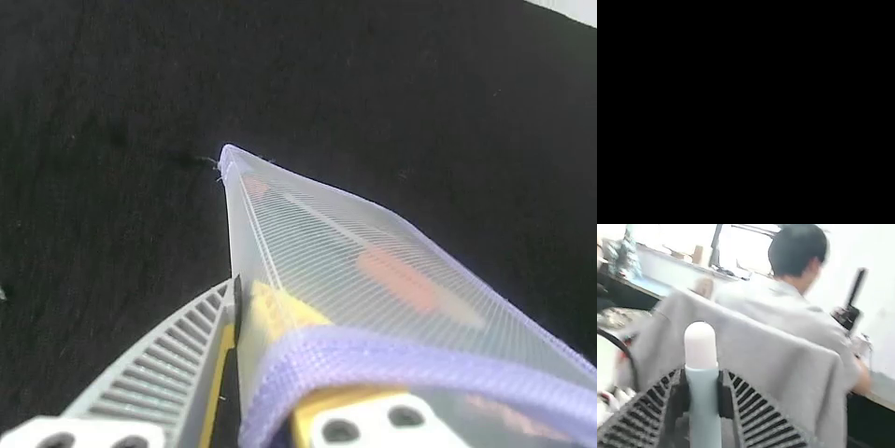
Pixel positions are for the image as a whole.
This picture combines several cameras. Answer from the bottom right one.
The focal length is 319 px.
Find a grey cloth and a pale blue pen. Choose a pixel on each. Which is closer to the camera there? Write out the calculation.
Grey cloth: at (769, 346), depth: about 76.1 cm
Pale blue pen: at (704, 437), depth: about 13.2 cm
Compare the depths: 13.2 < 76.1
Closer: pale blue pen
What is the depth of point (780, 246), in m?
1.005
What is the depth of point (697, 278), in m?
3.223
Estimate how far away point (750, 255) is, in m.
2.946
